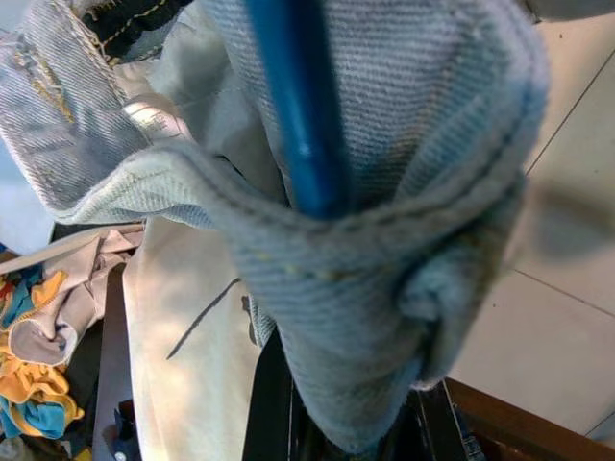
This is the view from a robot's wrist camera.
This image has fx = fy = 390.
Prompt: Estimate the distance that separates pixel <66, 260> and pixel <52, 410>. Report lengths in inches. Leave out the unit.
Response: 8.4

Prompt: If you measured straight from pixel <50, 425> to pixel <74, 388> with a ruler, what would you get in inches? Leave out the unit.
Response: 2.6

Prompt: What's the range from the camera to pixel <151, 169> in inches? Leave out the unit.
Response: 2.8

